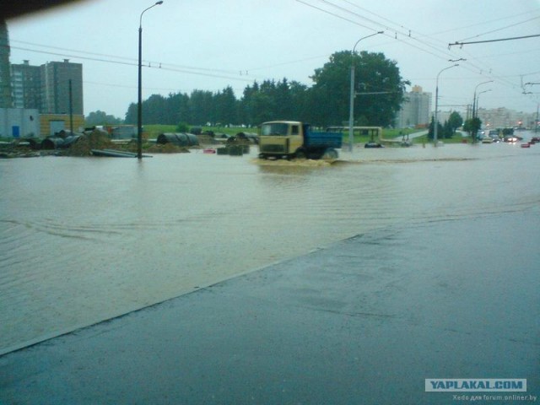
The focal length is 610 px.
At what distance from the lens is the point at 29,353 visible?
17.3 ft

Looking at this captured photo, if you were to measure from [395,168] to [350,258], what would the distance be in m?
24.6

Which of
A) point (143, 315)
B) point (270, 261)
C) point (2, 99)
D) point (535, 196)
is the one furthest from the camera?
point (2, 99)

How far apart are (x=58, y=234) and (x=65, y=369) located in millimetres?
7030

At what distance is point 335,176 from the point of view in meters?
25.9

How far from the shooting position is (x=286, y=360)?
5078mm

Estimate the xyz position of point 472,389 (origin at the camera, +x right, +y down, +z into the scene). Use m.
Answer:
(1.52, 1.40, 4.59)

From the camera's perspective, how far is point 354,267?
8.67 meters

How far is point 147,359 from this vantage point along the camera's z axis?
5.10 meters

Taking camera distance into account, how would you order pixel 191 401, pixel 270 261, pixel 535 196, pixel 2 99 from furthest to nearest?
pixel 2 99, pixel 535 196, pixel 270 261, pixel 191 401

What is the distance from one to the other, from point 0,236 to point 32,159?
29203mm

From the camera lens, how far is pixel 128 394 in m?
4.43

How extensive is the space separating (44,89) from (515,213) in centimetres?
6836

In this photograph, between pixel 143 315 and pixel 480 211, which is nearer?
pixel 143 315

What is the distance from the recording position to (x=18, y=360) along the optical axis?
5.11 meters

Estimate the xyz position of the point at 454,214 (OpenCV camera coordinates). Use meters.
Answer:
(4.41, 0.29, 14.59)

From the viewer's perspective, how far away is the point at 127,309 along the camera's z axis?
261 inches

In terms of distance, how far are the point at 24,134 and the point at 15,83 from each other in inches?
1141

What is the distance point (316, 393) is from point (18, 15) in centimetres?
635

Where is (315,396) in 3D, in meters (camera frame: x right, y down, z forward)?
(0.32, 1.40, 4.39)

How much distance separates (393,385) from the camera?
4.59 meters

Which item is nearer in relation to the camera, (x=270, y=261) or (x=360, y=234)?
(x=270, y=261)

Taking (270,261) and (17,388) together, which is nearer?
(17,388)
